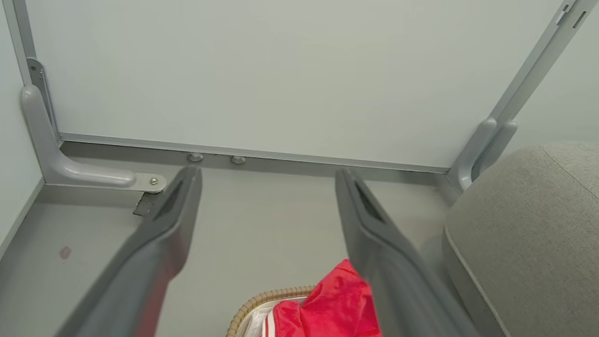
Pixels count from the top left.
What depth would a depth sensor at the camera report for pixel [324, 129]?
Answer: 76.2 cm
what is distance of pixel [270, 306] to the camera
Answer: 42.1 cm
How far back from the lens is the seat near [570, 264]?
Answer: 44.8 cm
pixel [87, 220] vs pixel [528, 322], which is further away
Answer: pixel [87, 220]
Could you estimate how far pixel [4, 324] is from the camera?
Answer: 42.8 cm
